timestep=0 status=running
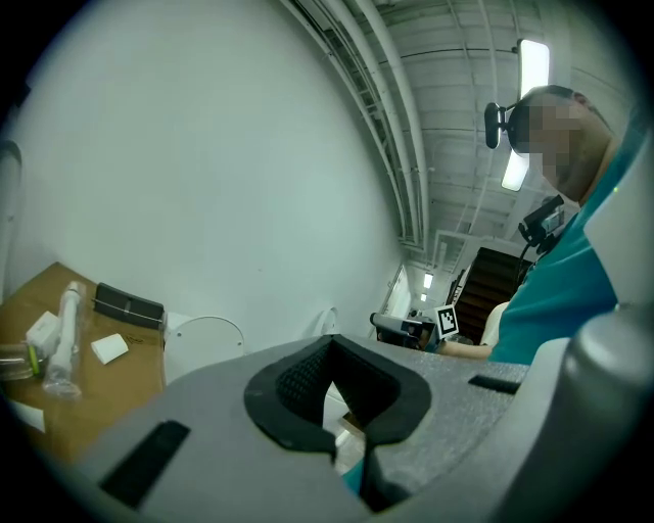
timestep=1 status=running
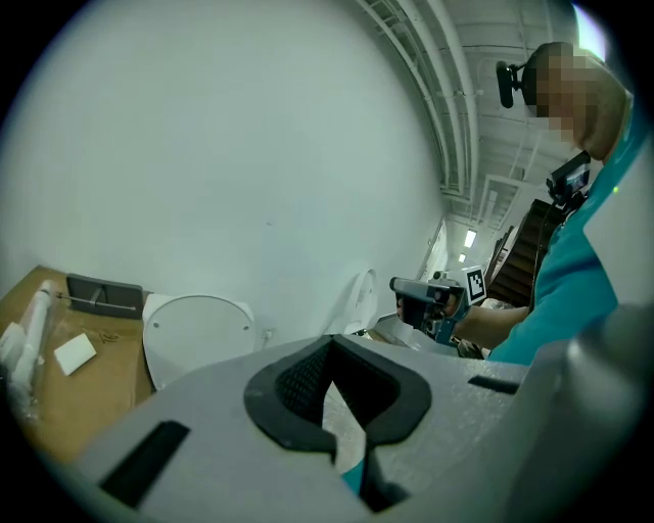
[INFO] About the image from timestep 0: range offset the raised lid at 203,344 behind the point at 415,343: 212 millimetres.
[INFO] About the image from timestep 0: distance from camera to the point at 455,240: 2330 millimetres.
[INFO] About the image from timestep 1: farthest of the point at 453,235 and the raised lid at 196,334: The point at 453,235.
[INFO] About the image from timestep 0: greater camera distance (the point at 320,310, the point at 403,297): The point at 403,297.
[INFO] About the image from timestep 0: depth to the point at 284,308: 1106 millimetres.
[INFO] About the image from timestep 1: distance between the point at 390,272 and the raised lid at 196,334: 1742 millimetres.
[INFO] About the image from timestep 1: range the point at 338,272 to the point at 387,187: 749 millimetres.
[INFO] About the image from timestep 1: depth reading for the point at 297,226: 728 millimetres.
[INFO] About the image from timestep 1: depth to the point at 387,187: 1080 millimetres.
